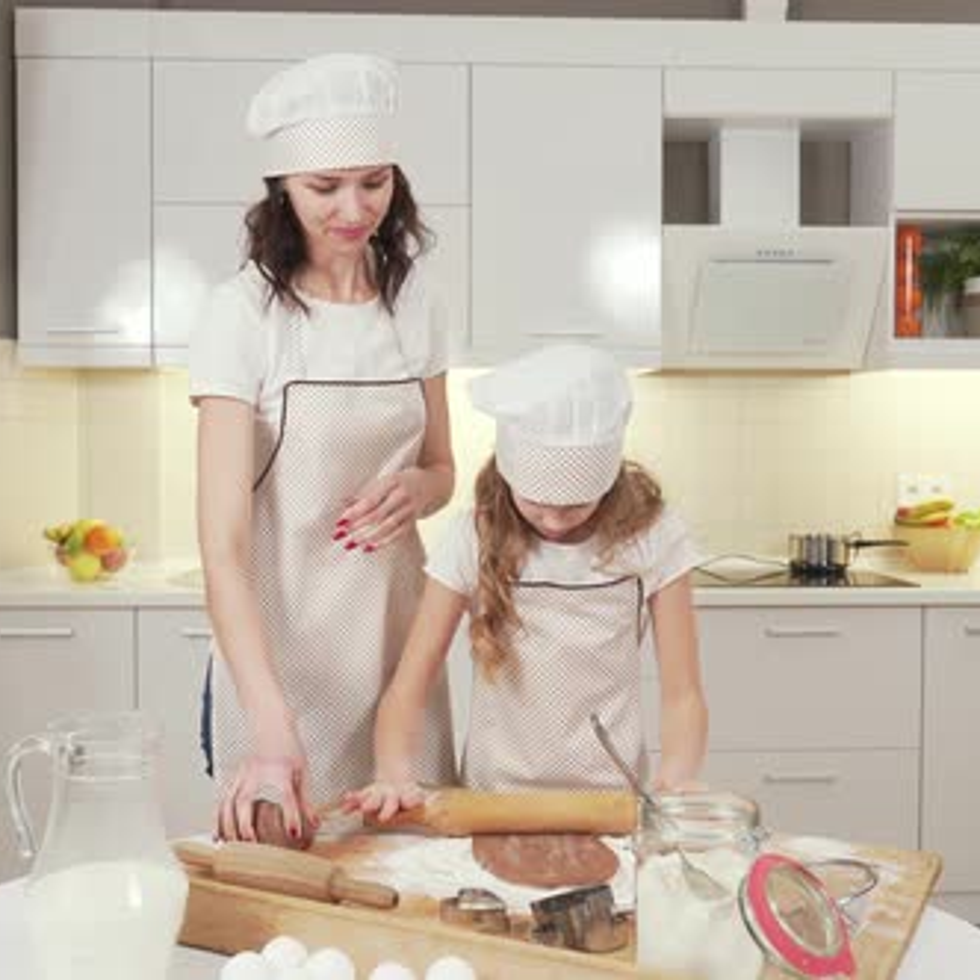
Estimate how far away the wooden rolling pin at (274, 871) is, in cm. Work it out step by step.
Edges: (175, 851), (398, 893)
Physical size across the line of sight ≈ 18.3 cm
Size in pixels = √((398 - 175)² + (893 - 851)²) = 227 px
Focal length ≈ 1360 px
Depth = focal length · physical size / size in pixels = 1360 · 18.3 / 227 = 109.6 cm
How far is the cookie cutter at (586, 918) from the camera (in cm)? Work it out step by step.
Edges: (530, 918), (630, 918)
Physical size across the line of sight ≈ 7.7 cm
Size in pixels = 630 - 530 = 100 px
Depth = focal length · physical size / size in pixels = 1360 · 7.7 / 100 = 104.7 cm
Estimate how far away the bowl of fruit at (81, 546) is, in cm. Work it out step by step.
Edges: (51, 550), (129, 550)
Physical size across the line of sight ≈ 18.8 cm
Size in pixels = 129 - 51 = 78 px
Depth = focal length · physical size / size in pixels = 1360 · 18.8 / 78 = 327.8 cm
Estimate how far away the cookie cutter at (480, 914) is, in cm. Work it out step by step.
Edges: (439, 904), (512, 924)
Physical size across the line of sight ≈ 5.9 cm
Size in pixels = √((512 - 439)² + (924 - 904)²) = 76 px
Depth = focal length · physical size / size in pixels = 1360 · 5.9 / 76 = 105.6 cm
